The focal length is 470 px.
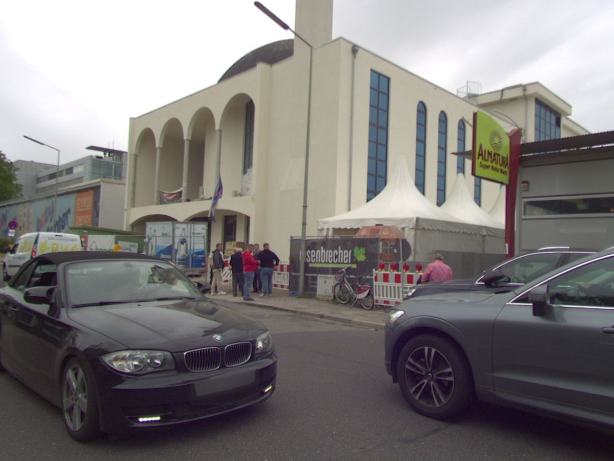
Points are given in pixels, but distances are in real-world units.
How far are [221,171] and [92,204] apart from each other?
19.5 metres

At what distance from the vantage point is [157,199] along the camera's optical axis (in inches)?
1420

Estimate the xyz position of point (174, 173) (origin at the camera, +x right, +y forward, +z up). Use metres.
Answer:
(-11.64, 41.87, 4.91)

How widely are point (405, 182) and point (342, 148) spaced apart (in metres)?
4.46

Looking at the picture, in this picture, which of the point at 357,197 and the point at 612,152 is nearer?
the point at 612,152

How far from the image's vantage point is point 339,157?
2305 cm

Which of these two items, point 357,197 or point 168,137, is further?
point 168,137

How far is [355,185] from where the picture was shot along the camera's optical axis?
78.1 feet

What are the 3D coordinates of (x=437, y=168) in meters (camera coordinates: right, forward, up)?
(8.10, 29.18, 3.75)

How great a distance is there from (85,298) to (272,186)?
20.5 metres

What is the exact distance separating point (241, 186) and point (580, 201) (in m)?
21.3

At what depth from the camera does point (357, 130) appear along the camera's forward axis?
944 inches

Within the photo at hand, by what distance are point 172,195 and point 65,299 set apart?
30019 millimetres

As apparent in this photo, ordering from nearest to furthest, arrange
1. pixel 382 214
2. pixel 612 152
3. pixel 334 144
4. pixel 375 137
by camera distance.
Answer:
pixel 612 152
pixel 382 214
pixel 334 144
pixel 375 137

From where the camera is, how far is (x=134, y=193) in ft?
130

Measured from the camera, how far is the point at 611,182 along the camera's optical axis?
13774 mm

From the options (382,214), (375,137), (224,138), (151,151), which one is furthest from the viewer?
(151,151)

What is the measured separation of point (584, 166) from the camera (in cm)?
1432

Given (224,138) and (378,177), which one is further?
(224,138)

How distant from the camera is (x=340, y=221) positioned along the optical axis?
19.5 metres

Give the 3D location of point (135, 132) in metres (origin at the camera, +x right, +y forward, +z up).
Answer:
(-14.16, 39.39, 7.88)

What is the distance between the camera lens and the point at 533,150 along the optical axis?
1510 cm

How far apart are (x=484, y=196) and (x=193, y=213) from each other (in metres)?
20.2
